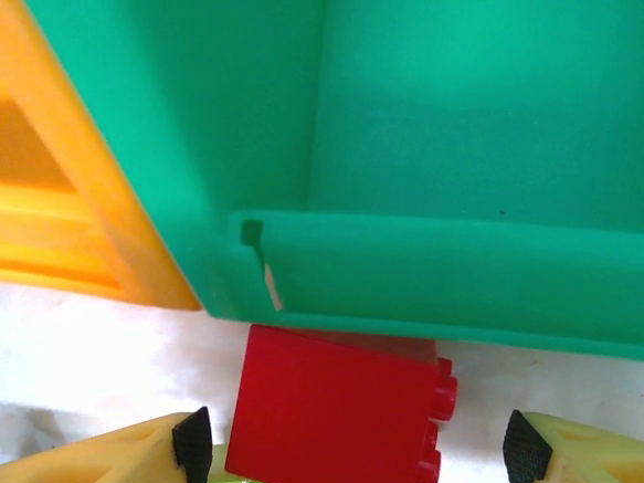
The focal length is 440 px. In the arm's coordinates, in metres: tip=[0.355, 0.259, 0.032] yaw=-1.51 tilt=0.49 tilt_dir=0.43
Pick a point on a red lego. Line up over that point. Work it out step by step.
Red lego: at (331, 409)
Spot straight below the gripper: (356, 434)
Gap right in the image: about -0.004 m
Gap up in the image: about 0.008 m
Image right, in the arm's axes = (cos(yaw), sin(yaw)) = (cos(-1.51), sin(-1.51)) = (0.061, -0.998)
Image up, in the arm's axes = (-sin(yaw), cos(yaw)) = (0.998, 0.061)
Move = gap right * image right + gap up * image up = -0.004 * (0.061, -0.998) + 0.008 * (0.998, 0.061) = (0.008, 0.004) m
Goal = tip + move = (0.355, 0.259) + (0.008, 0.004) = (0.363, 0.263) m
Length of the move = sqrt(0.008^2 + 0.004^2) = 0.009 m
Lined up to begin with (within 0.02 m)? 0.009 < 0.02, so yes
